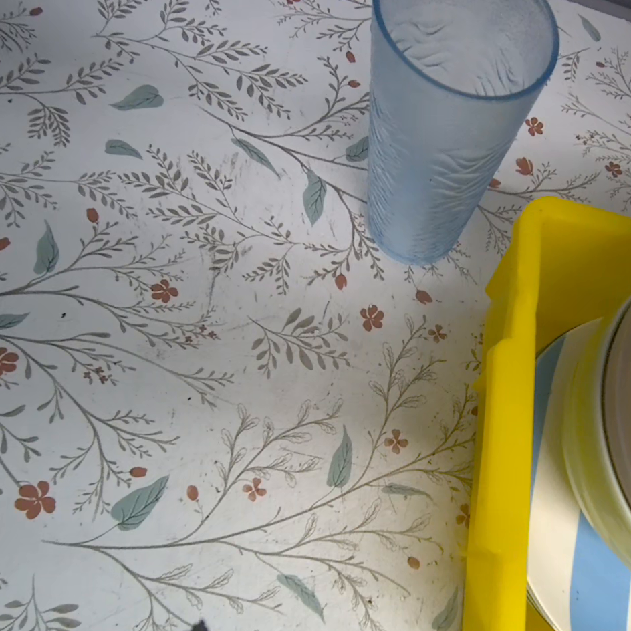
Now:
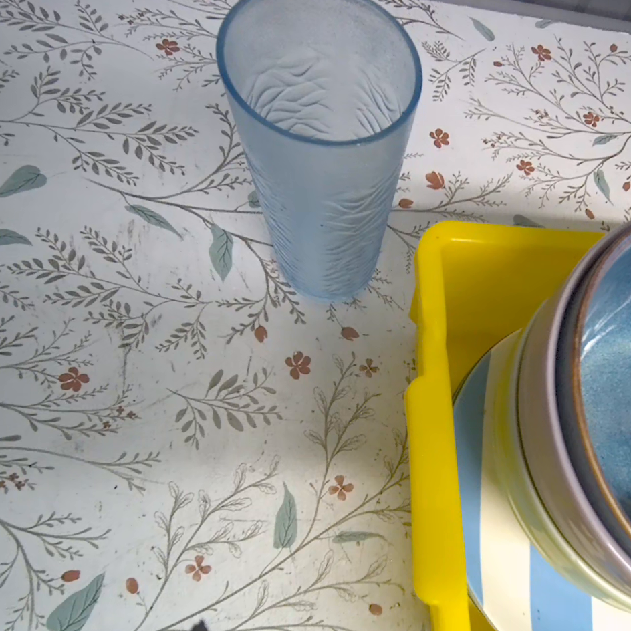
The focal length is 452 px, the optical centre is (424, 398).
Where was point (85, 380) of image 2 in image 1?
[174, 293]
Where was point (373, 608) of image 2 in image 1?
[412, 561]
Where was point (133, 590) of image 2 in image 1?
[193, 497]
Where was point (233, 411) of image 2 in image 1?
[306, 349]
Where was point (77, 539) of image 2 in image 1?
[149, 439]
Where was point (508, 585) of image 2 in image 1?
[552, 562]
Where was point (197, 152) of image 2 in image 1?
[304, 100]
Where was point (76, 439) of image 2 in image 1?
[159, 347]
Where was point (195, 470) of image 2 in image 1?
[263, 398]
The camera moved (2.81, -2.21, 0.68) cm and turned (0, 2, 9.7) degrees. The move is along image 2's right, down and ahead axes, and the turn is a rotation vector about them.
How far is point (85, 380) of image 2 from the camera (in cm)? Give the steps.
In image 1: (174, 293)
Lens distortion: small, but non-square pixels can throw off triangulation
Depth by eye ≈ 26.6 cm
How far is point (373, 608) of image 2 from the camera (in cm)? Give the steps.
In image 1: (412, 561)
Lens distortion: small, but non-square pixels can throw off triangulation
Depth by eye ≈ 26.2 cm
